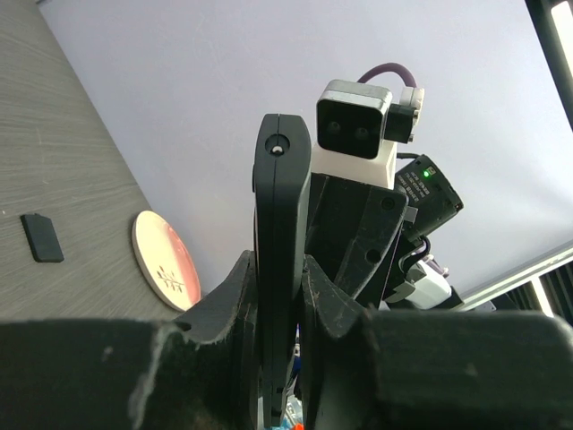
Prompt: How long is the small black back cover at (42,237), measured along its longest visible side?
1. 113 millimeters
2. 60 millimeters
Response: 2

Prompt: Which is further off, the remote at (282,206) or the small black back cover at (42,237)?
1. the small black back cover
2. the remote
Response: 1

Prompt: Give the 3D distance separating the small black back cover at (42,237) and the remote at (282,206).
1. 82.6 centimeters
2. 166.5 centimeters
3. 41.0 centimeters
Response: 3

